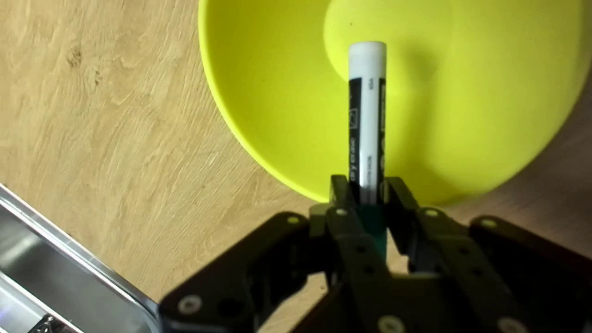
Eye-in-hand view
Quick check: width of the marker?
16 millimetres
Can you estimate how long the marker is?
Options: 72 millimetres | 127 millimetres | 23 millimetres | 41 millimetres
72 millimetres
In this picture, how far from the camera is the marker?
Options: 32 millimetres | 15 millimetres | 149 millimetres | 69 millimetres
149 millimetres
